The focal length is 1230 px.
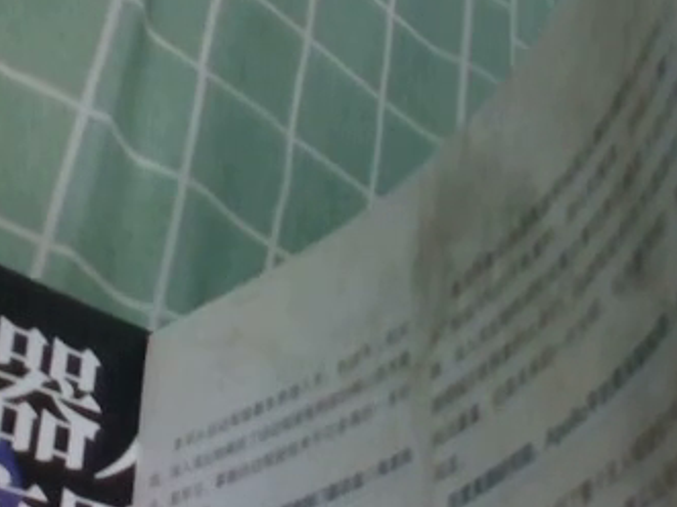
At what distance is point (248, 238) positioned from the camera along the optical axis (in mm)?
402

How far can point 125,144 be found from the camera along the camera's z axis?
0.378 meters

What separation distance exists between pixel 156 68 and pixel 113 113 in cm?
3.0

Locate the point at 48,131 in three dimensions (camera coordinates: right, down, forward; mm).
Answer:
(-83, -35, 357)

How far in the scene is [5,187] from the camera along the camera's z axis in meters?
0.337

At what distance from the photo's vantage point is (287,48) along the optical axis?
1.509 feet

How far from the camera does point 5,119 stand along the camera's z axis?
347 millimetres

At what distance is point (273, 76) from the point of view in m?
0.447

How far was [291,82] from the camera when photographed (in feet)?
1.488

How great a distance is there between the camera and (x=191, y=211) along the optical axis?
0.387 metres

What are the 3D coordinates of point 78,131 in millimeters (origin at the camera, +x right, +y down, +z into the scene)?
(-76, -36, 365)

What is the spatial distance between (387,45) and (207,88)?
116 millimetres

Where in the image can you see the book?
(547, 452)
